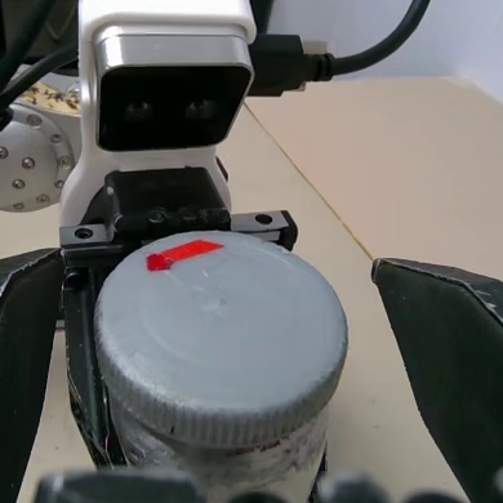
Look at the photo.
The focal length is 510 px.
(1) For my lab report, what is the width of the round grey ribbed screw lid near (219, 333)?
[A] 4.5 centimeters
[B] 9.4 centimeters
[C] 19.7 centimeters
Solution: [A] 4.5 centimeters
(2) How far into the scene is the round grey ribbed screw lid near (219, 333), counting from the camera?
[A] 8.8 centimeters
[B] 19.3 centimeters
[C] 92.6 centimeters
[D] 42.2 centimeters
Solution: [A] 8.8 centimeters
